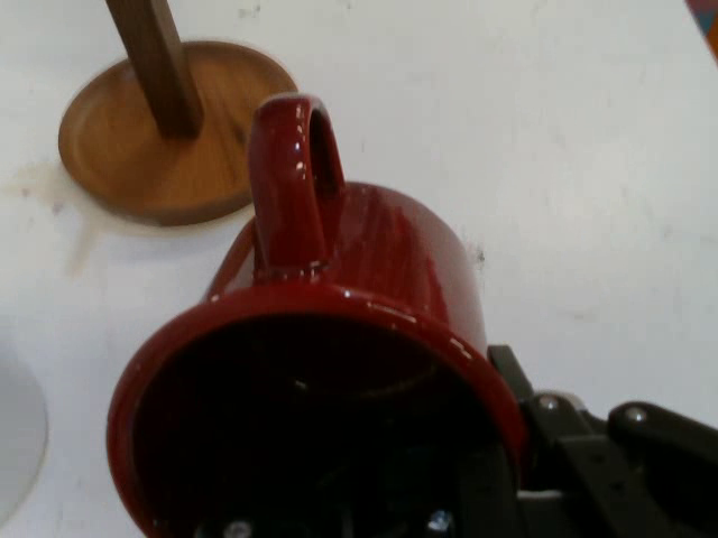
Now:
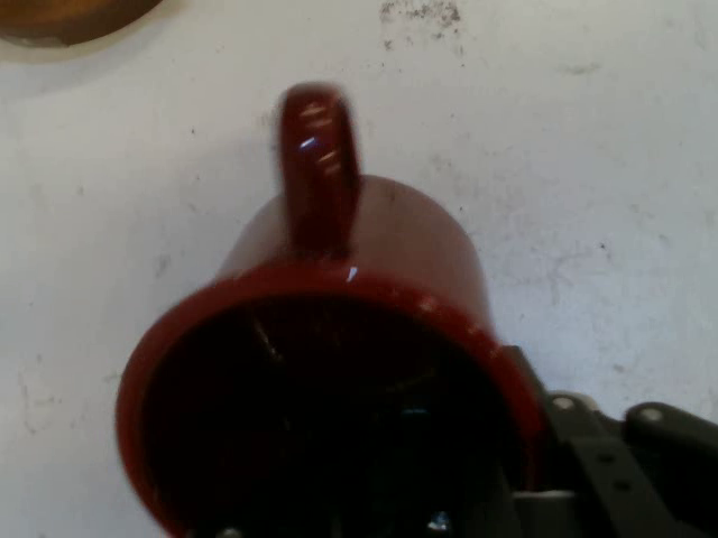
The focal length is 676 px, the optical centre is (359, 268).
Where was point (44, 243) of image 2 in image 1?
[107, 384]
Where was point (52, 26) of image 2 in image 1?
[156, 210]
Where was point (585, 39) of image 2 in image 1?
[582, 289]
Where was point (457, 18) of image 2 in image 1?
[480, 256]
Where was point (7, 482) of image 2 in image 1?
out of view
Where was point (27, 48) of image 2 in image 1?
[128, 223]
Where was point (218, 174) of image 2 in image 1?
hidden
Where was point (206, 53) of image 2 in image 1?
hidden
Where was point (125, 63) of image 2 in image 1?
[207, 247]
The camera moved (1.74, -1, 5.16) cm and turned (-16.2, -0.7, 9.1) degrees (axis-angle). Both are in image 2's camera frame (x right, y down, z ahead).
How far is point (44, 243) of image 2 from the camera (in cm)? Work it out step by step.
Match in image 1: (107, 384)
Lens distortion: small
Corrected for the turn = (107, 384) rotated by (16.2, 0.7, -9.1) degrees = (126, 229)
Parallax in x = 126 - 44 = 82 px
Pixels from centre = 126 - 359 = -233 px
Depth = (focal length * move right - pixels from centre * move ahead) / parallax = (676 * 1.74 - (-233) * 5.16) / 82 = (1176.24 - (-1202.28)) / 82 = 2378.52 / 82 = 29.0 cm
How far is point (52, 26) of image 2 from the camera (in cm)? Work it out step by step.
Match in image 1: (156, 210)
Lens distortion: small
Corrected for the turn = (156, 210) rotated by (16.2, 0.7, -9.1) degrees = (130, 44)
Parallax in x = 130 - 52 = 78 px
Pixels from centre = 130 - 359 = -229 px
Depth = (focal length * move right - pixels from centre * move ahead) / parallax = (676 * 1.74 - (-229) * 5.16) / 78 = (1176.24 - (-1181.64)) / 78 = 2357.88 / 78 = 30.2 cm
